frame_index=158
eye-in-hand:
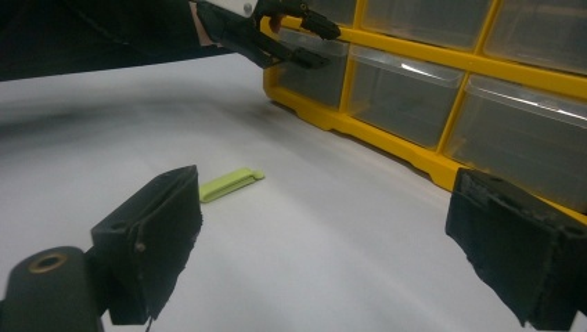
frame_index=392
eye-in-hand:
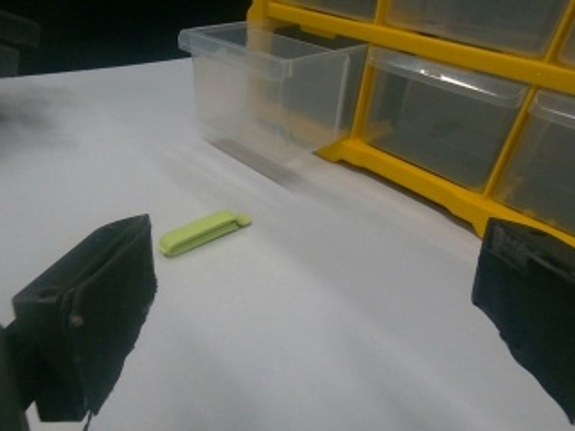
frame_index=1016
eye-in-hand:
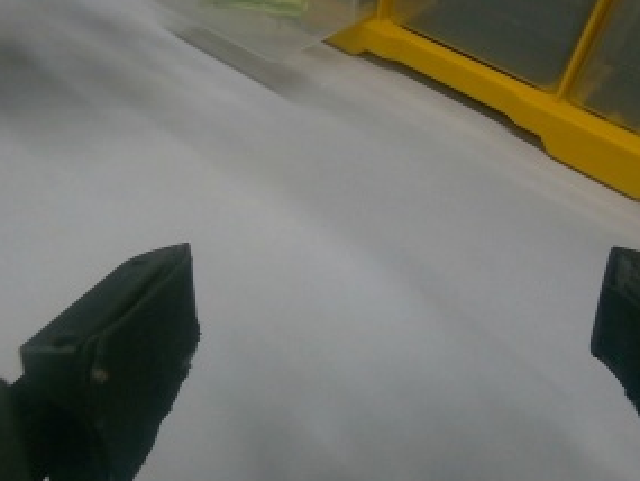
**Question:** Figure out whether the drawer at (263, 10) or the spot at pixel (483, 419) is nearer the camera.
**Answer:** the spot at pixel (483, 419)

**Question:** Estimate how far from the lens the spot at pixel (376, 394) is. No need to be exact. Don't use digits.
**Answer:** one hundred sixty-five millimetres

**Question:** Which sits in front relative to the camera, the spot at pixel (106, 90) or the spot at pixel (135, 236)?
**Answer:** the spot at pixel (135, 236)

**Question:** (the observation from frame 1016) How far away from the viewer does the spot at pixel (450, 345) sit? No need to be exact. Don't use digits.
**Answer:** one hundred seventy-eight millimetres

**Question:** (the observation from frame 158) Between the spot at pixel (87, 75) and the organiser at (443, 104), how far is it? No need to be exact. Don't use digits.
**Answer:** five hundred forty-seven millimetres

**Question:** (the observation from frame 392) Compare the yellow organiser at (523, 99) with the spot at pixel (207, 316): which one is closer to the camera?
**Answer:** the spot at pixel (207, 316)

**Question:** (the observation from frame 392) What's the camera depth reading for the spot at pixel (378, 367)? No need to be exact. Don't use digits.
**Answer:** one hundred ninety-two millimetres

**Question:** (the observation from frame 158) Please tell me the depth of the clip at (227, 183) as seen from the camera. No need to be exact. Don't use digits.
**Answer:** two hundred sixty-one millimetres

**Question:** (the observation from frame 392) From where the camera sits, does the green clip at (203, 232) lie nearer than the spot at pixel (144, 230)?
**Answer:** no

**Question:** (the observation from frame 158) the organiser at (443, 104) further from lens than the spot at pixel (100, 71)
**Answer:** no

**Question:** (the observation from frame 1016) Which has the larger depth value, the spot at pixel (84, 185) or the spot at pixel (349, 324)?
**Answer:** the spot at pixel (84, 185)

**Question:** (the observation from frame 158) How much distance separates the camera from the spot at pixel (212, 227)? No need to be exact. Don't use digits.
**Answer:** two hundred twenty-nine millimetres

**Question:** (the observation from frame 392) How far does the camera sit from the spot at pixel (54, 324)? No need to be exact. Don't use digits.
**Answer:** fifty-nine millimetres

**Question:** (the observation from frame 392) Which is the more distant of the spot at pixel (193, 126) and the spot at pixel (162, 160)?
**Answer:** the spot at pixel (193, 126)

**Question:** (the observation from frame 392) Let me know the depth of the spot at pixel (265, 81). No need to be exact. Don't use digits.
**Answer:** two hundred seventy-five millimetres

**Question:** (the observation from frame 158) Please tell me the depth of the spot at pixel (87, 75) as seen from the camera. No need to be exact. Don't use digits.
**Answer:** five hundred six millimetres

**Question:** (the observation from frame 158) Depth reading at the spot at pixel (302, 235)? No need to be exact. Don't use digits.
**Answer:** two hundred twenty-eight millimetres

